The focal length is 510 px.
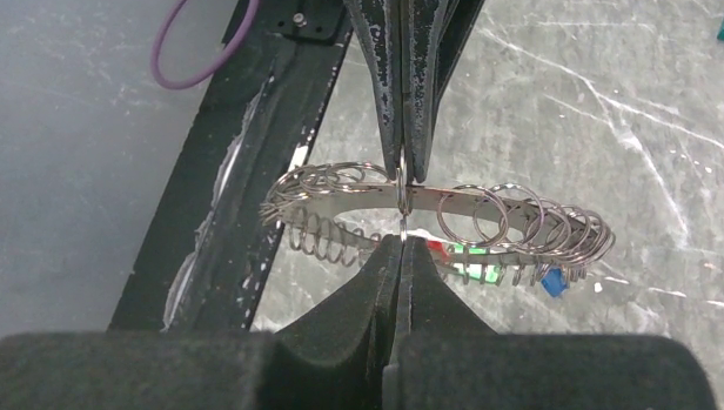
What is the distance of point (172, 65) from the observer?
51.9 cm

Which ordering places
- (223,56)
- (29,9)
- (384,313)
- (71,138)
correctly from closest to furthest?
1. (384,313)
2. (223,56)
3. (71,138)
4. (29,9)

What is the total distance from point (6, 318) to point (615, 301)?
508mm

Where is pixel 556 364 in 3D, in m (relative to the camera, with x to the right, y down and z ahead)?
(0.012, 0.010, 0.031)

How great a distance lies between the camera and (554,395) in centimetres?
3.0

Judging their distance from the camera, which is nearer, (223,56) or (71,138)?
(223,56)

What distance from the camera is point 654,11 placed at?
411 millimetres

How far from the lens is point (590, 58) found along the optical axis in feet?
1.359

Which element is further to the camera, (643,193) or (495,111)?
(495,111)

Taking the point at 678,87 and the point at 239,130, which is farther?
the point at 239,130

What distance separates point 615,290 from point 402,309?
0.324 meters

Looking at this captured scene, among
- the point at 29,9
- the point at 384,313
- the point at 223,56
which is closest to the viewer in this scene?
the point at 384,313

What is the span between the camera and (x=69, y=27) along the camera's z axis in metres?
0.570

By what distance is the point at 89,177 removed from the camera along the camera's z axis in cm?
50.4

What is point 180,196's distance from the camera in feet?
1.545

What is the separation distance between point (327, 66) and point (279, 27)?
6.6cm

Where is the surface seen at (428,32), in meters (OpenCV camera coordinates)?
(0.017, -0.045, 0.130)

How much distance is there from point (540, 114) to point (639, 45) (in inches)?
4.22

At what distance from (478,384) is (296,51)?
48.9 cm

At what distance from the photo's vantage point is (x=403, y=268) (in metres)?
0.116

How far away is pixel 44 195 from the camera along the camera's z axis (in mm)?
512

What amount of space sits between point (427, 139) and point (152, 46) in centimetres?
47.2

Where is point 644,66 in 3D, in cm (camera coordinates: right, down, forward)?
(23.8, -11.7, 40.0)
